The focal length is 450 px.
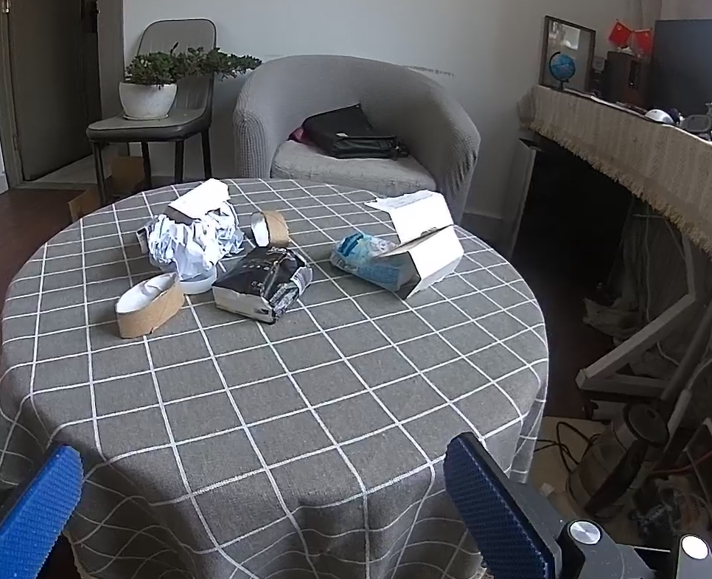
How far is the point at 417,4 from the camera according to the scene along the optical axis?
1515 mm

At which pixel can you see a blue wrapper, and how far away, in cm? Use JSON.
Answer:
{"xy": [363, 259], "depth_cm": 40.2}

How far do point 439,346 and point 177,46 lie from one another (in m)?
1.733

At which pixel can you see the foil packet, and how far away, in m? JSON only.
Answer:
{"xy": [263, 285], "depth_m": 0.320}

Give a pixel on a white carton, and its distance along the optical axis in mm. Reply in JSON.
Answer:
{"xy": [425, 248], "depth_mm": 375}

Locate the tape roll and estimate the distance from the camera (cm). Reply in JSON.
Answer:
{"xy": [150, 304], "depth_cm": 28.7}

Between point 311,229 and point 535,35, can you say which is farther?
point 535,35

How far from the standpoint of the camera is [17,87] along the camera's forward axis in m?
1.817

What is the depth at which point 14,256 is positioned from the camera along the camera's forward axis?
1.338 metres

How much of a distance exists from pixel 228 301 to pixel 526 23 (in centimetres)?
178.9

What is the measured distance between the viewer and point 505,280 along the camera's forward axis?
1.421 feet

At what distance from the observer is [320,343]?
0.311 meters

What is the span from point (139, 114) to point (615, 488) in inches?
70.88

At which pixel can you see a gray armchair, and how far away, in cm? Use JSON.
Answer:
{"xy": [432, 122], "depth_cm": 135.1}

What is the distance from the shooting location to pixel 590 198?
1.544m

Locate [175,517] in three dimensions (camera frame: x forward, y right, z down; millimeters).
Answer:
(197, -88, 118)

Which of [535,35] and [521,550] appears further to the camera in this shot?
[535,35]

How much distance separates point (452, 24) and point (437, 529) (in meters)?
1.777

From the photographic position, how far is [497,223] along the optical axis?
1.904 m

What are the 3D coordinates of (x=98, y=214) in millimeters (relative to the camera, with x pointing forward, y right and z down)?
(456, -292, -91)

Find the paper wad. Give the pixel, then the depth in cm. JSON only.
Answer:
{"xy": [189, 244], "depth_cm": 33.1}

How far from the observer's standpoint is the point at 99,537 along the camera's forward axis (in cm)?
24.6

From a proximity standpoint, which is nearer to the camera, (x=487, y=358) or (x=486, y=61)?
(x=487, y=358)
